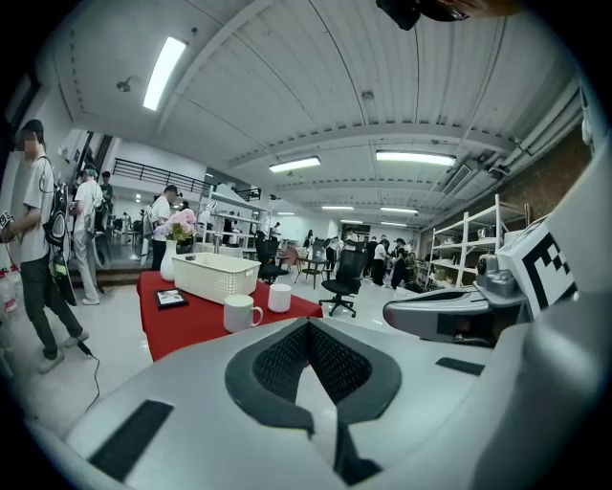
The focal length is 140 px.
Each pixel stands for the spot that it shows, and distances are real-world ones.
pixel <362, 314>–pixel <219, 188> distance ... 525 cm
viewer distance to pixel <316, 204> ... 484 cm
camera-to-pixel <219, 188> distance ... 413 cm
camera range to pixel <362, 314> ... 223 cm
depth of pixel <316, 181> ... 388 cm
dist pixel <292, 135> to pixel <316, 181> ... 180 cm
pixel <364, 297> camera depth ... 306 cm
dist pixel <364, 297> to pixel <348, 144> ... 310 cm
